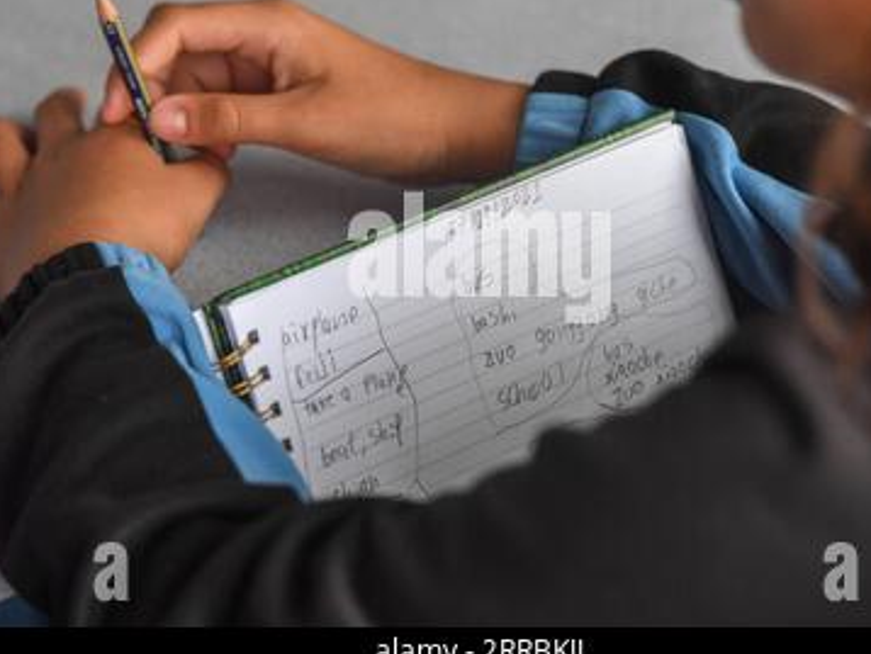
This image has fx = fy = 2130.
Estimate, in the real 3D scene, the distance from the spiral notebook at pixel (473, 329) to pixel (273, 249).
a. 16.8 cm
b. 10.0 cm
b
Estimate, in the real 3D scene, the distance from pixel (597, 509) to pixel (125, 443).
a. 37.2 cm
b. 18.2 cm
b
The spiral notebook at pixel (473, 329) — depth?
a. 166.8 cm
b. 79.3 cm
b
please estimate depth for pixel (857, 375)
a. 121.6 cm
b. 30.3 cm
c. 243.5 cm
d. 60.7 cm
d
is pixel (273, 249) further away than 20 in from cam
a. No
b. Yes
b
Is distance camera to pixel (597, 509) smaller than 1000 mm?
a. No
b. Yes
b
